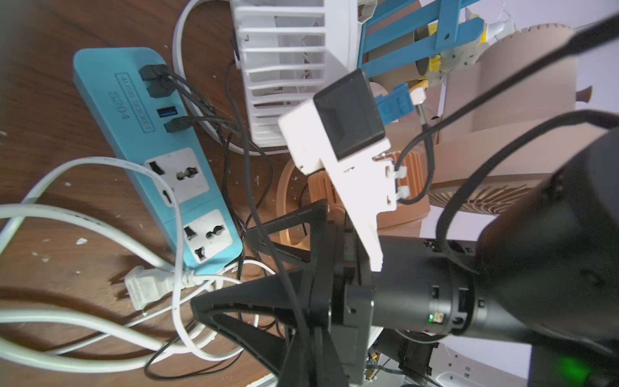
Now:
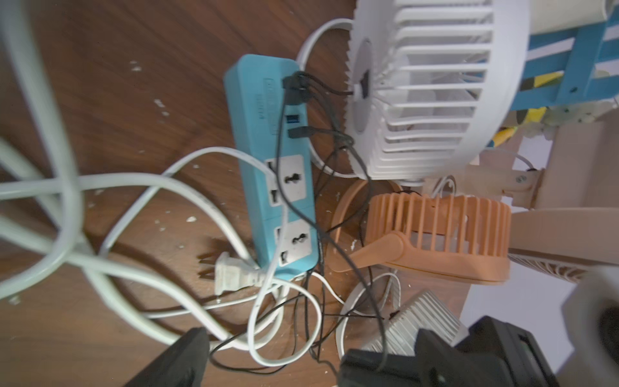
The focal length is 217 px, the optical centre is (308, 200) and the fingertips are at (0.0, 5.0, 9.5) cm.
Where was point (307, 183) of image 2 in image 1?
[207, 174]
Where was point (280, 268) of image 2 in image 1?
[200, 265]
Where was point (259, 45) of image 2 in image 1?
[111, 37]
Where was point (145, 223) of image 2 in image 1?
[20, 258]
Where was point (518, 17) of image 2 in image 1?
out of view
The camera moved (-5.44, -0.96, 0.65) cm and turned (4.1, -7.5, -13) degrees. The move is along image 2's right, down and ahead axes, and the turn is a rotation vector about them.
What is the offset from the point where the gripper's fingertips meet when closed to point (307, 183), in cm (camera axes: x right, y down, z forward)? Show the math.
In image 1: (207, 174)
Lens distortion: small
Without the rotation = (207, 174) rotated by (-4.1, 7.5, 13) degrees = (246, 173)
Disparity in x = 246 - 307 = -61 px
Pixels from centre = 246 - 308 = -62 px
Depth = (focal length * move right - pixels from centre * move ahead) / disparity = (217 * (-5.44) - (-62) * 0.65) / (-61) = (-1180.48 - (-40.3)) / (-61) = -1140.18 / (-61) = 18.7 cm
Right of the camera = (x - centre x) * depth / focal length = (307 - 308) * 18.7 / 217 = -0.1 cm
Down from the camera = (y - centre y) * depth / focal length = (183 - 200) * 18.7 / 217 = -1.5 cm
Offset = (right, down, depth) - fingertips = (-0.1, -1.5, 18.7) - (0.0, 5.0, 9.5) = (-0.1, -6.5, 9.2) cm
Would closing now pinch that exact spot? no
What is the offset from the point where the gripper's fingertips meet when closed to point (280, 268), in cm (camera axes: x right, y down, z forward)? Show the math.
In image 1: (200, 265)
Lens distortion: small
Without the rotation = (200, 265) rotated by (-4.1, 7.5, 13) degrees = (219, 256)
Disparity in x = 219 - 280 = -61 px
Pixels from centre = 219 - 308 = -89 px
Depth = (focal length * move right - pixels from centre * move ahead) / disparity = (217 * (-5.44) - (-89) * 0.65) / (-61) = (-1180.48 - (-57.85)) / (-61) = -1122.63 / (-61) = 18.4 cm
Right of the camera: about -2.4 cm
Down from the camera: about 5.4 cm
Offset = (right, down, depth) - fingertips = (-2.4, 5.4, 18.4) - (0.0, 5.0, 9.5) = (-2.4, 0.4, 8.9) cm
Would closing now pinch that exact spot? no
